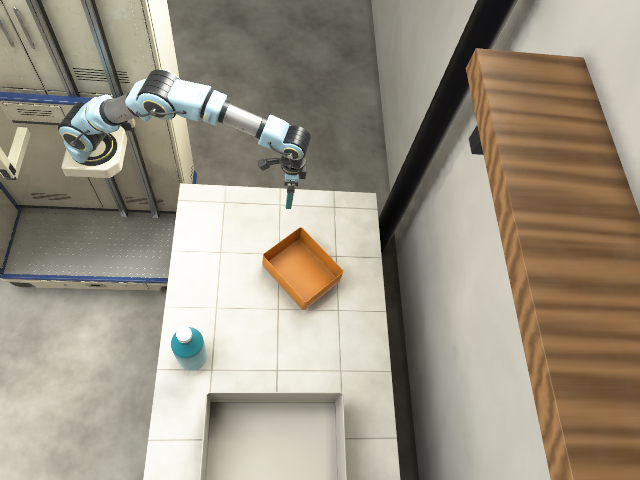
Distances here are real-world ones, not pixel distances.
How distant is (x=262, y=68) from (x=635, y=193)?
8.205ft

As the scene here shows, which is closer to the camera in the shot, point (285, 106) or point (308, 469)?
point (308, 469)

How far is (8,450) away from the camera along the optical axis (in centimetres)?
199.2

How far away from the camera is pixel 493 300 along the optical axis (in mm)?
1517

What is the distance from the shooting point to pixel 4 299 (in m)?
2.257

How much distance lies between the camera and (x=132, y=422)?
209.2 centimetres

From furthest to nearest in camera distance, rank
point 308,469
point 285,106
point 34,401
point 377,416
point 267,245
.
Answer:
point 285,106
point 34,401
point 267,245
point 377,416
point 308,469

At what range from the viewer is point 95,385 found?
2140 mm

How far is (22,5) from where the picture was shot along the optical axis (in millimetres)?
1366

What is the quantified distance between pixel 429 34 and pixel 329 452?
1.729 metres

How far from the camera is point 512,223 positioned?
912 millimetres

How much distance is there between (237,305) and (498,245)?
91.3 centimetres

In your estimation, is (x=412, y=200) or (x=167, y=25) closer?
(x=167, y=25)

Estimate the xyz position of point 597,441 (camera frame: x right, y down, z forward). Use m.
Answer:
(0.404, 0.293, 0.743)

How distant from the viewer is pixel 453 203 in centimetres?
186.0

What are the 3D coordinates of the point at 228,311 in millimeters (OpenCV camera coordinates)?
(-326, 255, 1819)

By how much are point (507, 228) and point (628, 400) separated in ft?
1.089

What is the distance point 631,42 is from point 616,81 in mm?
74

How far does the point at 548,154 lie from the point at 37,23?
1.339m

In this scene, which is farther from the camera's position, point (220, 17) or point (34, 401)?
point (220, 17)

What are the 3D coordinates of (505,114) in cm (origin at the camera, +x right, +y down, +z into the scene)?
(37.1, -25.1, 102.1)

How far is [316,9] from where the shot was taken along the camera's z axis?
337.4 centimetres

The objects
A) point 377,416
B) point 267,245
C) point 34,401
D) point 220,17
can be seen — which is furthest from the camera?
point 220,17
